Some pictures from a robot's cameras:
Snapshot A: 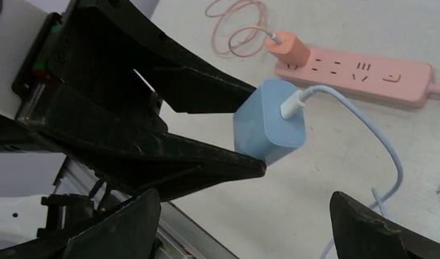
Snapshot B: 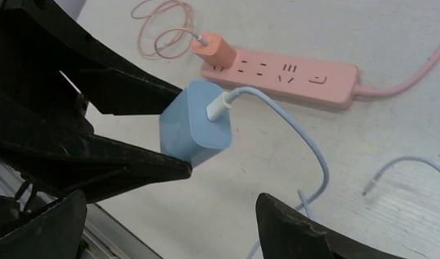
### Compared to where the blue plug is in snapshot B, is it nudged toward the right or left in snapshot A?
Right

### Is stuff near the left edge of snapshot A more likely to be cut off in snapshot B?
Yes

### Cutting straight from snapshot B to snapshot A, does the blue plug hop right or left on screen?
Right

